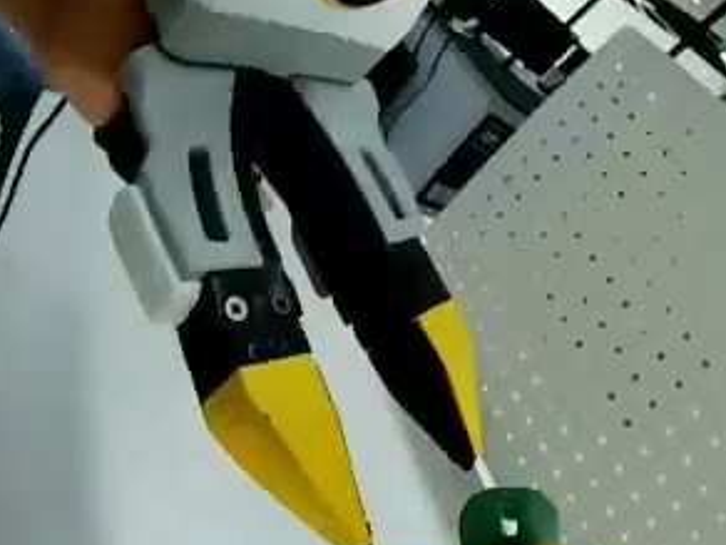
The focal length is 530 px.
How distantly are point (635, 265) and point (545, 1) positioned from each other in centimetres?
493.7

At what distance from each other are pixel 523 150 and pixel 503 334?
0.592 ft

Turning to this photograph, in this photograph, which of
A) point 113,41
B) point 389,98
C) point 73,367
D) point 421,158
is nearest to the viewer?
point 113,41

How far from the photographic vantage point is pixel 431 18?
8.318 ft

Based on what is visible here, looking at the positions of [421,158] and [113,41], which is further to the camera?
[421,158]

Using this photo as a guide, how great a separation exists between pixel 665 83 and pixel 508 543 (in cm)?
40.8

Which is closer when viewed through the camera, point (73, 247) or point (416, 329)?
point (416, 329)

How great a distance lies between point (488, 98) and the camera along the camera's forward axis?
2.102 meters

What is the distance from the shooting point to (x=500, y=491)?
0.120 m

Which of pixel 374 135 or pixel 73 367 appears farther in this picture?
pixel 73 367

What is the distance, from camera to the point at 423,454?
1.426ft

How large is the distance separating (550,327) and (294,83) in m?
0.339

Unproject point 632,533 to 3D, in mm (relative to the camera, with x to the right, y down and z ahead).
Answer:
(193, 200, 322)

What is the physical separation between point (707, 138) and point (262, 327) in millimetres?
374

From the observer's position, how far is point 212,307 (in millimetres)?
113

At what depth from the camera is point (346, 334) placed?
492 mm

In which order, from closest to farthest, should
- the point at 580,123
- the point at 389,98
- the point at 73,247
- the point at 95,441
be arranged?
the point at 95,441, the point at 73,247, the point at 580,123, the point at 389,98

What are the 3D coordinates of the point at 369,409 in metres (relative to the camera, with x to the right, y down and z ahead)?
(0.003, 0.116, 0.441)

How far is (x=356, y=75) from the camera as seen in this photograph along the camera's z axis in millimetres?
164

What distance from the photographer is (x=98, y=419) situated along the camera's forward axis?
29.8cm

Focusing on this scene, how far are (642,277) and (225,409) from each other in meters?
0.349

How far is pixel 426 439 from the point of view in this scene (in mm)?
448

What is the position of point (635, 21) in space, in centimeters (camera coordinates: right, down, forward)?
(205.8, -212.3, 351.9)
